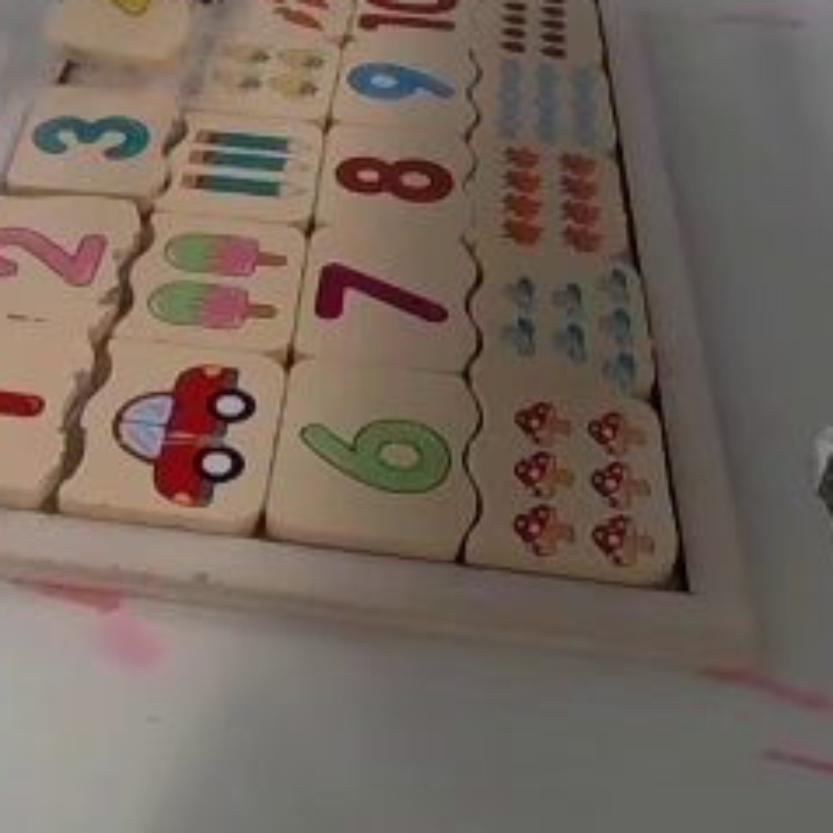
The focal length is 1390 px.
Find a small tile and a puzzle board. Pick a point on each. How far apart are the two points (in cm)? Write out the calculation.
Small tile: pixel (376, 442), depth ≈ 20.0 cm
Puzzle board: pixel (295, 320), depth ≈ 22.4 cm
Offset in the image plane ≈ 2.1 cm
Depth offset = 22.4 - 20.0 = 2.4 cm
Straight-line distance = sqrt(offset in the image plane^2 + depth offset^2) = sqrt(2.1^2 + 2.4^2) = 3.2 cm
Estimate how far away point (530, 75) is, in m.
0.29
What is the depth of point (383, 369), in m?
0.21
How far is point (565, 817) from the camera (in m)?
0.16
